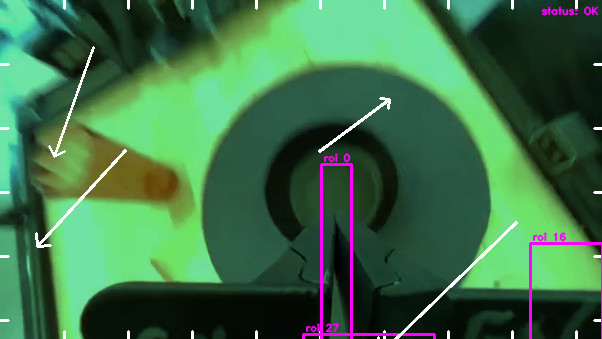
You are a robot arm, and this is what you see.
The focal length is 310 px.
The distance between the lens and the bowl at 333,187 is 403 millimeters.
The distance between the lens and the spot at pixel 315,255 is 71 millimeters.
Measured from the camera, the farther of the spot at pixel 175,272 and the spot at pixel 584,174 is the spot at pixel 175,272.
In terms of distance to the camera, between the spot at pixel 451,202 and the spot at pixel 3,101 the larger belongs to the spot at pixel 3,101.
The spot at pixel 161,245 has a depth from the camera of 458 millimeters.
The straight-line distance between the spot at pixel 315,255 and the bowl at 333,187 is 334 millimeters.
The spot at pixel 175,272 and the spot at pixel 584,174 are 526 millimeters apart.
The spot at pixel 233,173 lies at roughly 454 millimeters from the camera.
